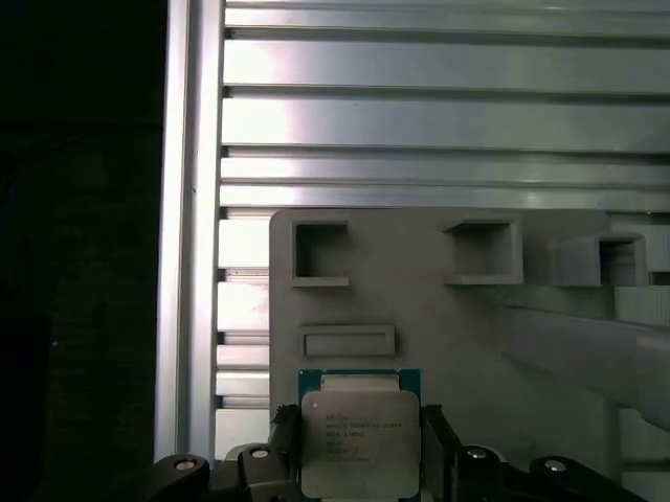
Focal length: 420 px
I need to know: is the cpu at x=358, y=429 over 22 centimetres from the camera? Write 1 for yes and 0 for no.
0
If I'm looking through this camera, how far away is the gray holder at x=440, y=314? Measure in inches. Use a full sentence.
The distance from the camera to the gray holder at x=440, y=314 is 10.1 inches.
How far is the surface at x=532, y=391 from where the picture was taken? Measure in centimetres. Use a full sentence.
Relative to the camera, the surface at x=532, y=391 sits at a depth of 25.6 centimetres.
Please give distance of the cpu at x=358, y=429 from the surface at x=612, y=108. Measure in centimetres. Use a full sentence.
The actual distance between the cpu at x=358, y=429 and the surface at x=612, y=108 is close to 26.9 centimetres.
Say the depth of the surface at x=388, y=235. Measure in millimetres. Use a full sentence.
The camera is separated from the surface at x=388, y=235 by 260 millimetres.
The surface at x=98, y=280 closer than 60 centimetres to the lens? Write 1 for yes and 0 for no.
0
